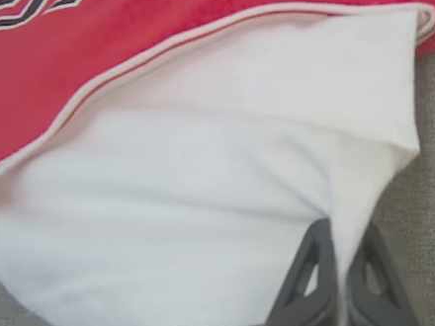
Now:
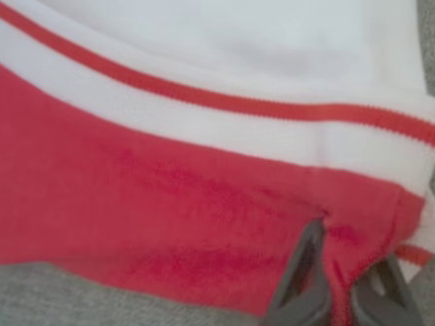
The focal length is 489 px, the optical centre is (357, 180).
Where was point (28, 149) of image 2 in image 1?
out of view
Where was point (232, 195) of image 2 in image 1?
out of view
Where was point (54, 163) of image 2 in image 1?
out of view
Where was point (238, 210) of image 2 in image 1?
out of view
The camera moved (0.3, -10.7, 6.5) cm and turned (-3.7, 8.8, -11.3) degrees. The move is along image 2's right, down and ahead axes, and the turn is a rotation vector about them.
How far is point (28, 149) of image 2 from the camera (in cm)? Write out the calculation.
In image 1: out of view, so can't triangulate
Estimated depth ≈ 10.8 cm
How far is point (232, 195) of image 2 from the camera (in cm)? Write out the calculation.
In image 1: out of view, so can't triangulate
Estimated depth ≈ 10.4 cm
